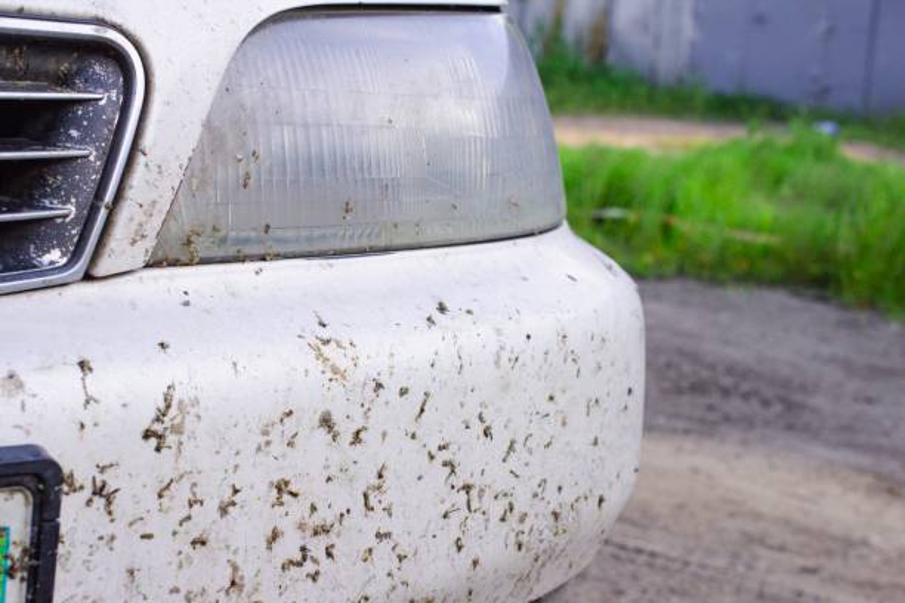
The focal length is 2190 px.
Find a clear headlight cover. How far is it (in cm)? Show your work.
Position in the image: (368, 139)
Edge pixels: (185, 175), (546, 107)
Apparent span = √((546 - 185)² + (175 - 107)²) = 367 px
True span ≈ 33.0 cm
Depth = focal length · true span / apparent span = 2190 · 33.0 / 367 = 196.9 cm
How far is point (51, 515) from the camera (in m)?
1.680
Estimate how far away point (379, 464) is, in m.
1.844
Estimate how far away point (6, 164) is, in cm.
178.7
